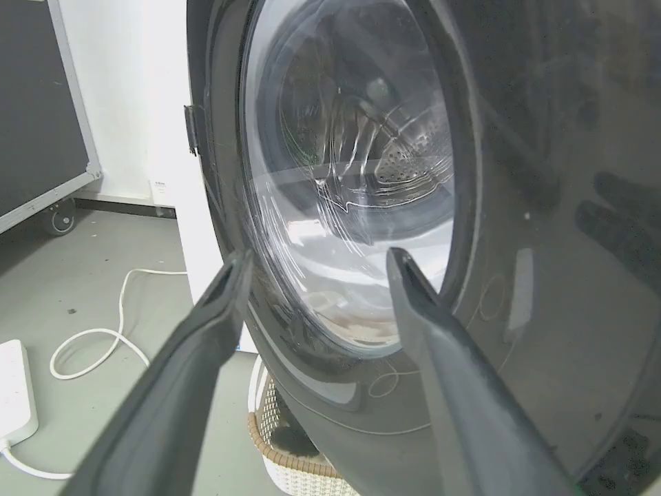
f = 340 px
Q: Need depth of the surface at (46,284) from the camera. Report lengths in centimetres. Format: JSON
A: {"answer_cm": 88.1}
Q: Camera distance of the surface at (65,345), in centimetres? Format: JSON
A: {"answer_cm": 71.0}
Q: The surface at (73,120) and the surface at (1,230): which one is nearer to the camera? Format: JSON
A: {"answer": "surface at (1,230)"}
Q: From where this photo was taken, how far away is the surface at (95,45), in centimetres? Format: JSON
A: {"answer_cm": 91.9}
